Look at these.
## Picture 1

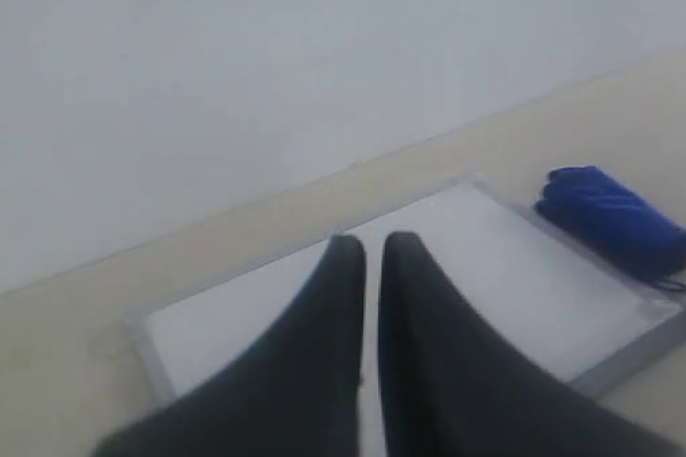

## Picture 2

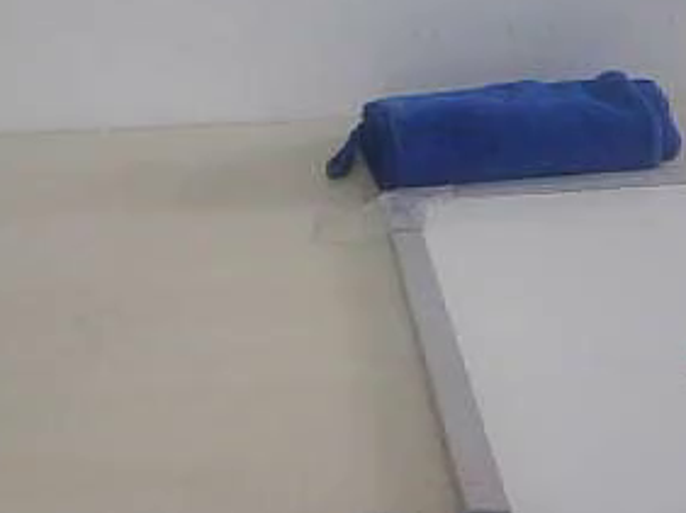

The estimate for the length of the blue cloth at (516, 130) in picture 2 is 0.17 metres.
